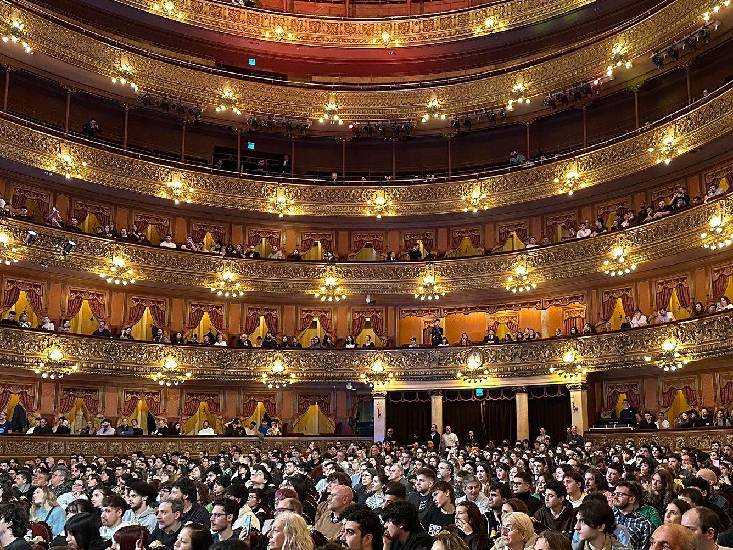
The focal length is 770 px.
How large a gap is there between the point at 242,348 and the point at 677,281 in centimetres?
1371

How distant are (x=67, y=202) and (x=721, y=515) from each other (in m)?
22.9

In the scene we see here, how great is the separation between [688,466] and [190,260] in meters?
17.7

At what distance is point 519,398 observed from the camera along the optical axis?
23969 mm

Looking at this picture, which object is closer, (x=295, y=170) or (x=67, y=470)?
(x=67, y=470)

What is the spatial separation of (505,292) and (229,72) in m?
12.3

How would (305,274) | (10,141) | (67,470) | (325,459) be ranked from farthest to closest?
1. (305,274)
2. (10,141)
3. (325,459)
4. (67,470)

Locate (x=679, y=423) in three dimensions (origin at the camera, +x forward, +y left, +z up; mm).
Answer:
(19943, -8375, -3970)

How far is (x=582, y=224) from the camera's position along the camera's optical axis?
24.7 meters

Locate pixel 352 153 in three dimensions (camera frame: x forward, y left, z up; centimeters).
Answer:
(3013, 49, 463)

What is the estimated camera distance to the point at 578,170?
2357 cm

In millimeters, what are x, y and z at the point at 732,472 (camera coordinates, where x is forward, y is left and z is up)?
(10429, -5161, -2782)

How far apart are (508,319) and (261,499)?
19.1 m

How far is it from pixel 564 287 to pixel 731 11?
9395 mm

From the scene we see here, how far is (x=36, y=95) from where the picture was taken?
25925 millimetres

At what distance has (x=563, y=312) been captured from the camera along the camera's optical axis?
2538 cm

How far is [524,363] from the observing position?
2381cm

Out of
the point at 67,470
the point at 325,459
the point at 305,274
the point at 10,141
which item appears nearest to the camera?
the point at 67,470

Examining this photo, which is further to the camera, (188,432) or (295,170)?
(295,170)

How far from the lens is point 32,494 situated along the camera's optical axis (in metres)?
11.2

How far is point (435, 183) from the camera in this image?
86.3 ft

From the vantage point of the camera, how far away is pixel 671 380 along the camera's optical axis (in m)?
22.2
